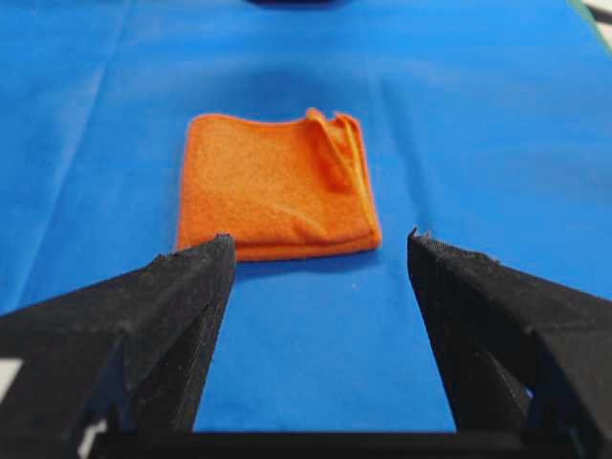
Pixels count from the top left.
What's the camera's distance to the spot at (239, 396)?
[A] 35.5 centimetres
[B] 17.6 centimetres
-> [A] 35.5 centimetres
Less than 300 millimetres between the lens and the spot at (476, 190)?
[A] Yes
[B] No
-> [B] No
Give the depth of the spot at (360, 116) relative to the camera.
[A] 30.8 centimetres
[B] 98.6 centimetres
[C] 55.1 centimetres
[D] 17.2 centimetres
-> [C] 55.1 centimetres
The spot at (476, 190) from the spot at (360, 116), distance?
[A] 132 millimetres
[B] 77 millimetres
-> [A] 132 millimetres
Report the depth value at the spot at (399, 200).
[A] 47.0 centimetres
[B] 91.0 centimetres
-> [A] 47.0 centimetres
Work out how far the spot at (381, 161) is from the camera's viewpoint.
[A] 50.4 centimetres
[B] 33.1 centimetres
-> [A] 50.4 centimetres
